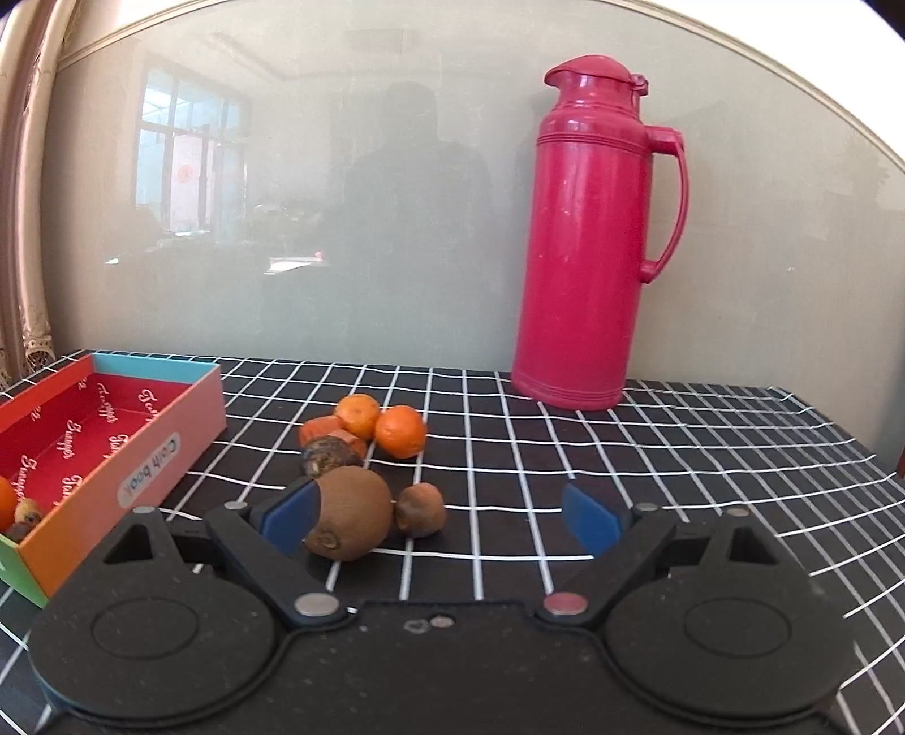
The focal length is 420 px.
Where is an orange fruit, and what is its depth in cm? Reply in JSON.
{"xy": [400, 432], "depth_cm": 30.2}
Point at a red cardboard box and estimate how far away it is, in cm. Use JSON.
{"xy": [99, 440], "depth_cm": 27.3}
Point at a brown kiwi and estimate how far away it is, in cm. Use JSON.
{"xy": [419, 511], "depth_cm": 22.7}
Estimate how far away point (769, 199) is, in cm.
43.9
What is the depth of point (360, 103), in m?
0.42
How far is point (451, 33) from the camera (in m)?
0.38
